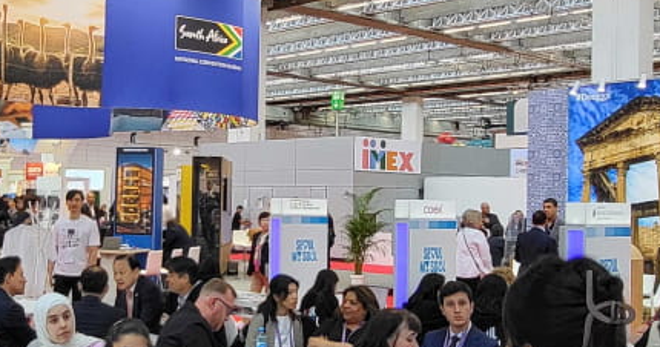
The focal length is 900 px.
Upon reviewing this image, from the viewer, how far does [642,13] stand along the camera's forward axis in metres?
10.1

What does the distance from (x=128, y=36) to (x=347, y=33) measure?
10611mm

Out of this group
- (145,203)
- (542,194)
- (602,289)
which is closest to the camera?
(602,289)

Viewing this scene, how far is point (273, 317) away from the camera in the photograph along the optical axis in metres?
5.41

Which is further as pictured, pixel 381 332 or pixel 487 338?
pixel 487 338

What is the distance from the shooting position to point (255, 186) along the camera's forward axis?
58.7 ft

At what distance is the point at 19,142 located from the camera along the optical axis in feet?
54.8

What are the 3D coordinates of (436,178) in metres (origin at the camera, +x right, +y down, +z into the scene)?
(2.14, 0.11, 18.41)

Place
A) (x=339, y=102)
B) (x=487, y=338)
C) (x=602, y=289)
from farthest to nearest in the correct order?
1. (x=339, y=102)
2. (x=487, y=338)
3. (x=602, y=289)

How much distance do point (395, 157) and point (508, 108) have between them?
15.1 ft

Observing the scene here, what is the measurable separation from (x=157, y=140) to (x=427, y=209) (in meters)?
19.2

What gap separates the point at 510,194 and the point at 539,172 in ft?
24.5

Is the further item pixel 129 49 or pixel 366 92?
pixel 366 92

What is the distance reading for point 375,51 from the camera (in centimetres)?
2061

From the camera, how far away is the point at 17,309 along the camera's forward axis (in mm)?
5344

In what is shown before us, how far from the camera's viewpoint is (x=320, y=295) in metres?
6.11

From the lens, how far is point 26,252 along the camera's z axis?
9450 mm

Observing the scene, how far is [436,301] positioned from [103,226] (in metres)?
12.6

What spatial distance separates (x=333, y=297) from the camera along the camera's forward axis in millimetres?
6100

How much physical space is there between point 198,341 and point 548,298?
124 inches

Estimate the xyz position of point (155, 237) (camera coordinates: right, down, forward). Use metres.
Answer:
(-2.75, 1.00, 14.12)

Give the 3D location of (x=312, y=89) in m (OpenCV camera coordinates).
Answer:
(-0.52, -2.40, 25.90)

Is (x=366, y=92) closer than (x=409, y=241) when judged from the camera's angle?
No
